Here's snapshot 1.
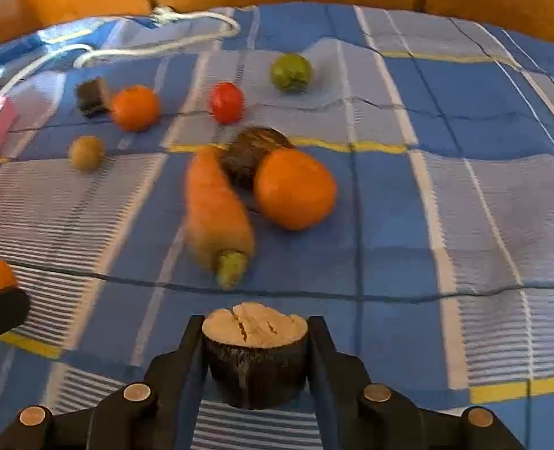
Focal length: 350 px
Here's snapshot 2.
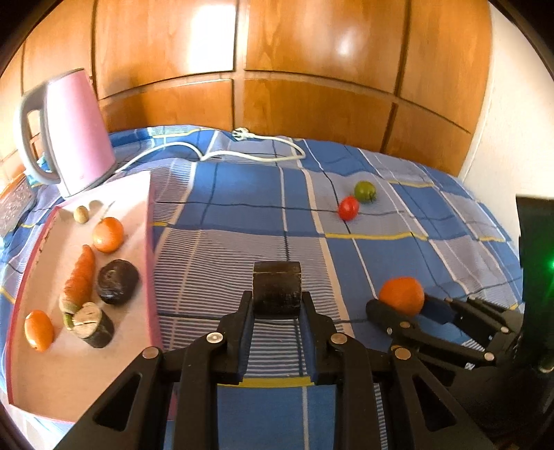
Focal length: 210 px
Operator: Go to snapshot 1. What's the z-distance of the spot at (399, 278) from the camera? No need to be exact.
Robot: ~15 cm
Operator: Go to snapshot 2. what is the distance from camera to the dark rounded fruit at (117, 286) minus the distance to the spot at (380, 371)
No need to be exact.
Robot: ~7 cm
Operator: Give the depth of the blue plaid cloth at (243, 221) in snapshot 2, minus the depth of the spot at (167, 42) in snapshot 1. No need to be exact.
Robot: -12 cm
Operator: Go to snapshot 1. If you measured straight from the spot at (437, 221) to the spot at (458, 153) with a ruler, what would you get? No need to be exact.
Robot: ~7 cm
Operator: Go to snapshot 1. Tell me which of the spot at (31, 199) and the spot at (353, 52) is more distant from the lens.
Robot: the spot at (353, 52)
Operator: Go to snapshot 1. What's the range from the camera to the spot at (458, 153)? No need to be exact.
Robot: ~21 cm
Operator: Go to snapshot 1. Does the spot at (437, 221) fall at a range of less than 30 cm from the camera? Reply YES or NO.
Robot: YES
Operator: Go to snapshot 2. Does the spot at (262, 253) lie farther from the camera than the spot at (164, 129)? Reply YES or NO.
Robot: NO
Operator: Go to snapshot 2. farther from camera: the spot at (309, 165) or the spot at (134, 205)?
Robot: the spot at (309, 165)
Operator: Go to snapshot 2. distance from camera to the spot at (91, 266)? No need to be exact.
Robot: ~15 cm
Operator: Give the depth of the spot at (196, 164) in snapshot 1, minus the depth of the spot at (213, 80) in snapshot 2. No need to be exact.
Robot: -15 cm
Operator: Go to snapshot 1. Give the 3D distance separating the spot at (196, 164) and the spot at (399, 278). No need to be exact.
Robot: ~13 cm
